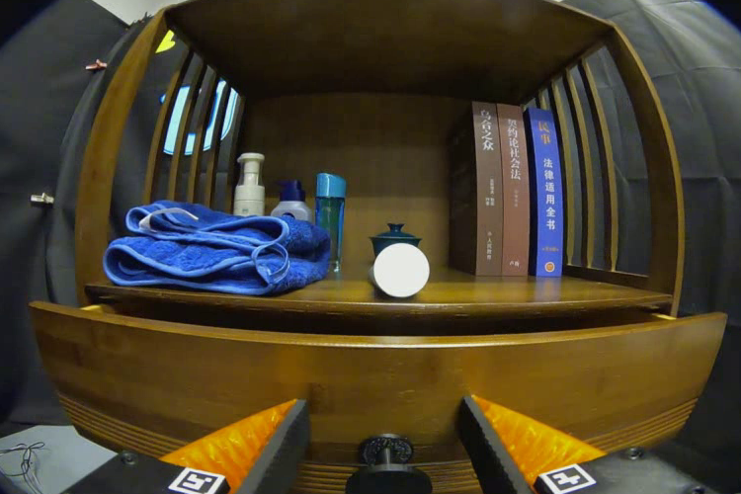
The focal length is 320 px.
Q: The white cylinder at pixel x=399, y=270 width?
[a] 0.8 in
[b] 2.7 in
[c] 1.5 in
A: c
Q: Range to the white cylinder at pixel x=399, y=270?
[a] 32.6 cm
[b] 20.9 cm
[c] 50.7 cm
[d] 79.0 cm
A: b
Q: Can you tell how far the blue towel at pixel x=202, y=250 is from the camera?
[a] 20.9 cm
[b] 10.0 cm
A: a
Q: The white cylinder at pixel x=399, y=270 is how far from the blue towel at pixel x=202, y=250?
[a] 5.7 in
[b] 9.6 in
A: a
